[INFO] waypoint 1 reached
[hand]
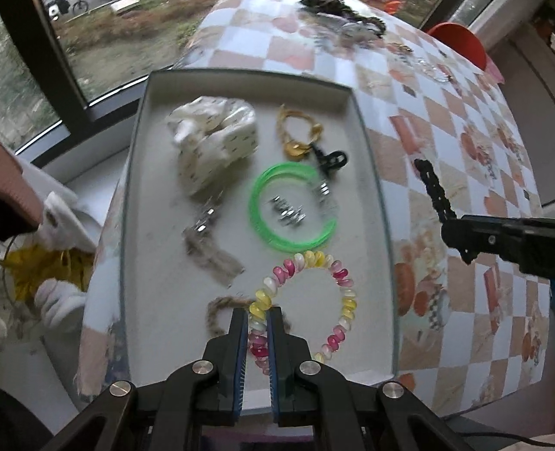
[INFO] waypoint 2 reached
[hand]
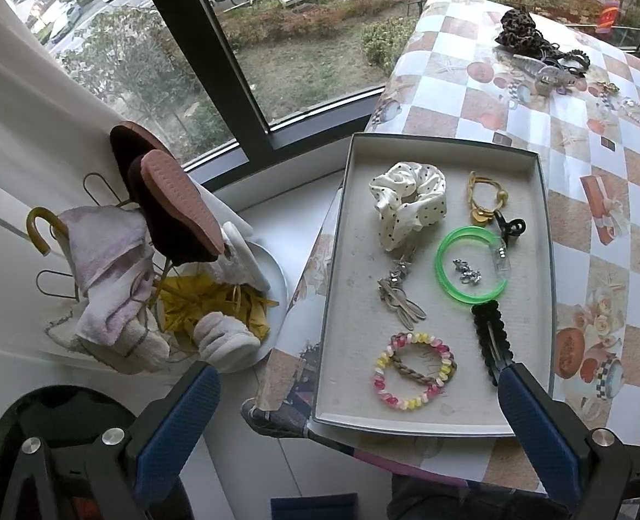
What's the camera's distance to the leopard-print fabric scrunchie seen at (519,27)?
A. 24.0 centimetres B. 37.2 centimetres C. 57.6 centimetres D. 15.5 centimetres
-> B
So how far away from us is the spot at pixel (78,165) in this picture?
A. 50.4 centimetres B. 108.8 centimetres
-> A
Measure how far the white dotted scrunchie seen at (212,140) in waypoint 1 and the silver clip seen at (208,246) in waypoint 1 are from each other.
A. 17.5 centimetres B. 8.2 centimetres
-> B
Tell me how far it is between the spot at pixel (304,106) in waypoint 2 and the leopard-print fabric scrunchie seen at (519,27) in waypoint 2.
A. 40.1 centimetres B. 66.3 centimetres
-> B
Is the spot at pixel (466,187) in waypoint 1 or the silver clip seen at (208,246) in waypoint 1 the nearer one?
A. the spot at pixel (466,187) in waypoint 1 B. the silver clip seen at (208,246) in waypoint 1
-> B
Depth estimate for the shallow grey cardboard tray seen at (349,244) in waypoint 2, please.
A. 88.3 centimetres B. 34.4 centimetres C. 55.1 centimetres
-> B
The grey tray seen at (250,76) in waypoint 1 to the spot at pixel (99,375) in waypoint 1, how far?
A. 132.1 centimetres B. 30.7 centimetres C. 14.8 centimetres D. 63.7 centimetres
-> B
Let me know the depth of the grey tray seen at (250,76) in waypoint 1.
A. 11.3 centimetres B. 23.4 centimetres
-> B
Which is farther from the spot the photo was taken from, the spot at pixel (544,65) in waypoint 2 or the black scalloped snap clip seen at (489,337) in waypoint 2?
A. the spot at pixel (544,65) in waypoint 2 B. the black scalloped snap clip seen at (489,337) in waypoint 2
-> A
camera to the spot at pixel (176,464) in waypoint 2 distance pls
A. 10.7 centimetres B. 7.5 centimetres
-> B
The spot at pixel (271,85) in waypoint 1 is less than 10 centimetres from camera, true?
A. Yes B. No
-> B
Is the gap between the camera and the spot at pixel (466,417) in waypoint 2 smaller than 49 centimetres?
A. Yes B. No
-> A
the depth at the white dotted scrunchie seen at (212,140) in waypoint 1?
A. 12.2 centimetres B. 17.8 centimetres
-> B
